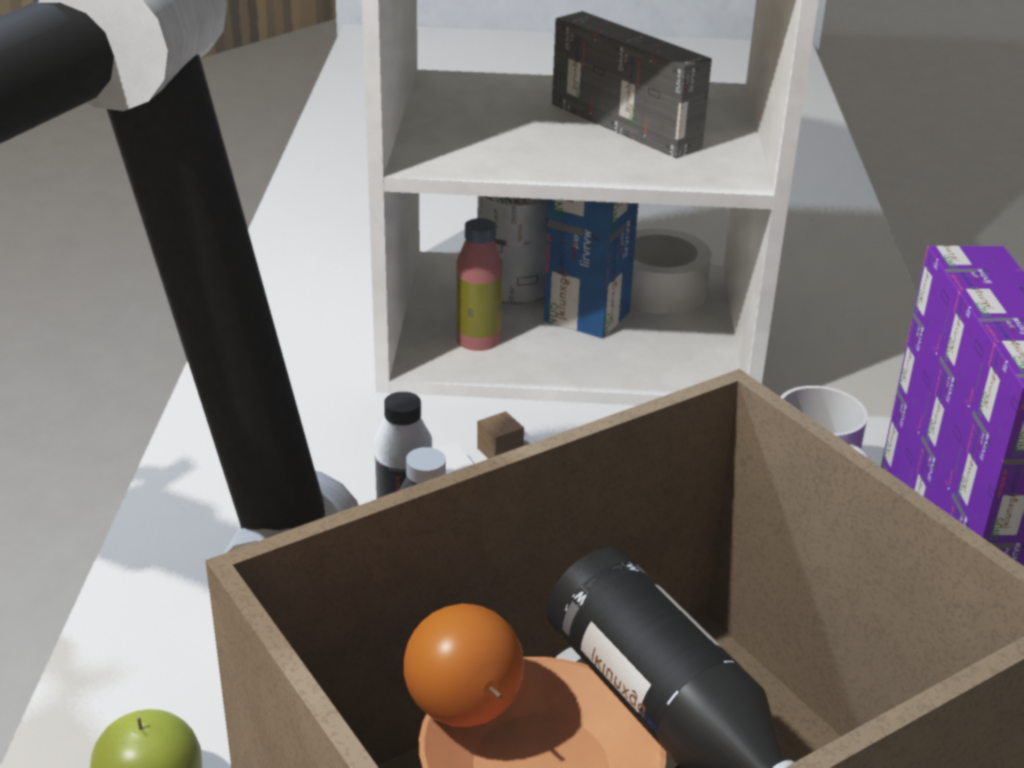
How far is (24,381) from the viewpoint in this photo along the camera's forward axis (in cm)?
276.1

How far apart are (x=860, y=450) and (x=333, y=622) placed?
0.498m

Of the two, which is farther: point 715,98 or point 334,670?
point 715,98

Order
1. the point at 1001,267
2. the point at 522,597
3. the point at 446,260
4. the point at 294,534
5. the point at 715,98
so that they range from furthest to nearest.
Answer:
the point at 446,260, the point at 715,98, the point at 1001,267, the point at 522,597, the point at 294,534

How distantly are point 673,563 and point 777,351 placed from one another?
45.8 centimetres

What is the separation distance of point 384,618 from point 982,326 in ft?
1.484

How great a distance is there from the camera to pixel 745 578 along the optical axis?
1013mm

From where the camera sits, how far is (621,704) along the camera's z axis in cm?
81.9

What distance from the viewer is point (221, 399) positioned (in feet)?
2.918

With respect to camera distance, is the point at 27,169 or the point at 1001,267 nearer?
the point at 1001,267

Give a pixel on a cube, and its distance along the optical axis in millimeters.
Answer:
[499,434], 1222 millimeters

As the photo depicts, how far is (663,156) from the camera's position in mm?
1261

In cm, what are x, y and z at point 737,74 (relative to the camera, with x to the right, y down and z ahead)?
(34.5, -47.3, 209.6)

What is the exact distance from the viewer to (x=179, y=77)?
2.590 ft

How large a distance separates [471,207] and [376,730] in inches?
34.89

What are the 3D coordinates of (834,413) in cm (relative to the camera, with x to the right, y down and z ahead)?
(28.2, 2.6, 119.7)

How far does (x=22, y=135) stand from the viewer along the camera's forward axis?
12.468 feet

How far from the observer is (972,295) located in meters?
0.979
